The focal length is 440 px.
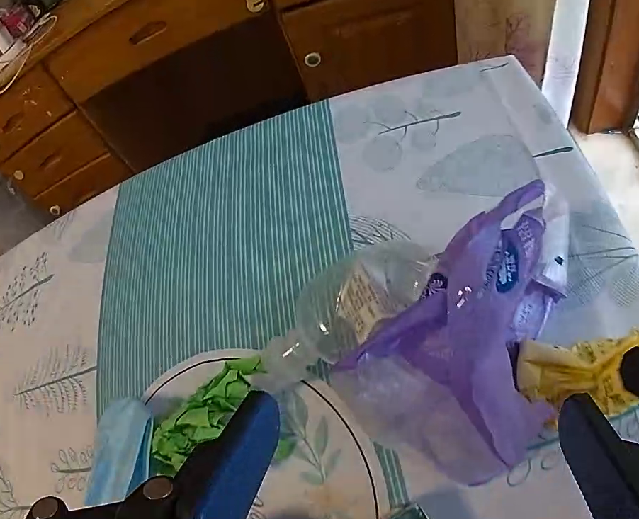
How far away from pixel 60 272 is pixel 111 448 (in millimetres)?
225

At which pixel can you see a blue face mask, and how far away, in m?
(117, 459), 0.243 m

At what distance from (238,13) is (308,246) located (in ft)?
2.105

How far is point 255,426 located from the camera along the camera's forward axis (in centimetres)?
10.1

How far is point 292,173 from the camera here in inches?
13.54

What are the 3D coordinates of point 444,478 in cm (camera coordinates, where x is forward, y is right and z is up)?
(20.7, 6.3, -11.9)

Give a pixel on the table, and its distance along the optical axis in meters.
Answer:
(216,221), 0.347 meters

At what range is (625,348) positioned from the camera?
6.63 inches

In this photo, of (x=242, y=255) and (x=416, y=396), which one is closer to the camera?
(x=416, y=396)

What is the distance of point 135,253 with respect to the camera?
364 millimetres

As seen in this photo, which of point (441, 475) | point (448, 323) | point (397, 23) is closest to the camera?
point (448, 323)

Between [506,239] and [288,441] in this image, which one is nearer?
[506,239]

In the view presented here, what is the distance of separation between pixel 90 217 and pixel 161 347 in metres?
0.200

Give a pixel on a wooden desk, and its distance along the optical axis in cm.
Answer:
(202, 23), 73.7 cm

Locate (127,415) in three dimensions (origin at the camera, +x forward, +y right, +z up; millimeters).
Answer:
(258, -133, -99)

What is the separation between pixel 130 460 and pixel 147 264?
0.168 meters

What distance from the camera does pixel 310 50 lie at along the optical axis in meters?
0.818

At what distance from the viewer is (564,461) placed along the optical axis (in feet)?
0.614

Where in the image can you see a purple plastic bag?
(464, 342)

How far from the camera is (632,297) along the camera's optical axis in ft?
0.698

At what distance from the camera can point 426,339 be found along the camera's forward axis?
164 millimetres

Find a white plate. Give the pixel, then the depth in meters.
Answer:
[329, 455], 0.233 meters

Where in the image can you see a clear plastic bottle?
(351,303)
